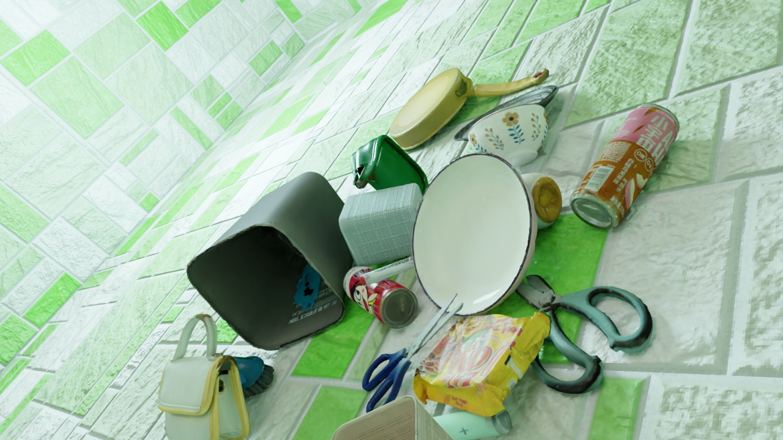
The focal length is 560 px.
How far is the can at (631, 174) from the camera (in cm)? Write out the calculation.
Edges: (663, 107), (585, 222)
Real size parallel to the image plane: about 15.4 cm
Apparent size = sqrt((663 - 585)^2 + (222 - 107)^2) = 139 px
Distance = focal length * real size / apparent size = 560 * 15.4 / 139 = 62.0 cm
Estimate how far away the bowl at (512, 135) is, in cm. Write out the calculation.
Edges: (467, 134), (546, 134)
Real size parallel to the image plane: about 11.2 cm
Apparent size = 546 - 467 = 79 px
Distance = focal length * real size / apparent size = 560 * 11.2 / 79 = 79.4 cm
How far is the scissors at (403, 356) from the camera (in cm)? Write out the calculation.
Edges: (454, 294), (369, 412)
Real size parallel to the image plane: about 16.5 cm
Apparent size = sqrt((454 - 369)^2 + (412 - 294)^2) = 145 px
Distance = focal length * real size / apparent size = 560 * 16.5 / 145 = 63.7 cm
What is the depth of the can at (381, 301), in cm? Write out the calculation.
Edges: (345, 275), (415, 317)
Real size parallel to the image plane: about 11.0 cm
Apparent size = sqrt((415 - 345)^2 + (317 - 275)^2) = 82 px
Distance = focal length * real size / apparent size = 560 * 11.0 / 82 = 75.1 cm
